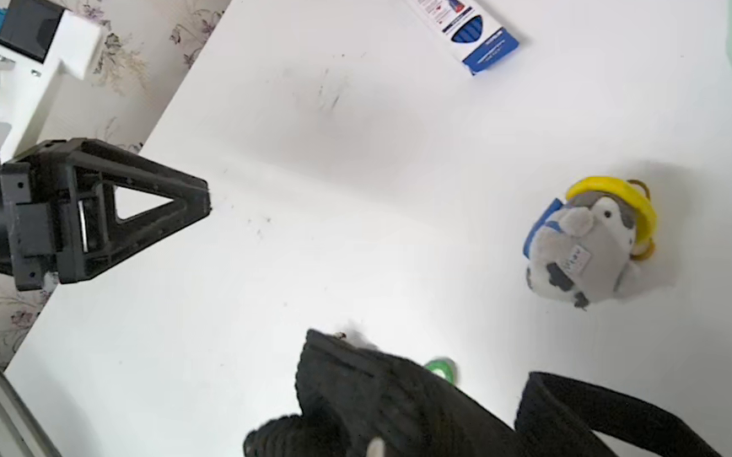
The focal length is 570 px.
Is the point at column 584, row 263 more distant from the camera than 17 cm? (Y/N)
Y

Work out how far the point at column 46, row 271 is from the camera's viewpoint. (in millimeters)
roughly 308 mm

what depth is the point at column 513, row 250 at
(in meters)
roughly 0.435 m

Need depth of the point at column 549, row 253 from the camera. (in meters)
roughly 0.358 m

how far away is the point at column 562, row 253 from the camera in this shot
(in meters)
roughly 0.352 m

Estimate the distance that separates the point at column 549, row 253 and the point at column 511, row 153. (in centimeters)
roughly 13.3 cm

